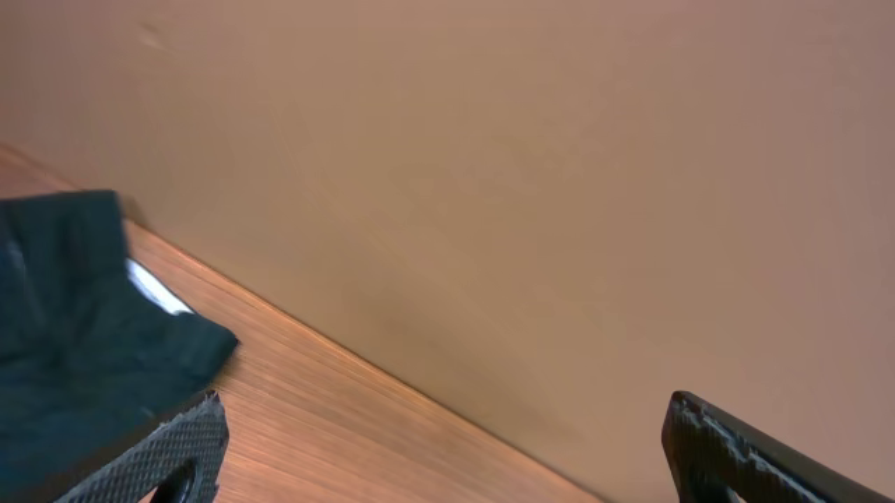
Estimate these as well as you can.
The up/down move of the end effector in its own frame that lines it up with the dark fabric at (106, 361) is 0.194 m down.
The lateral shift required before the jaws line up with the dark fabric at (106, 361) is 0.308 m left.
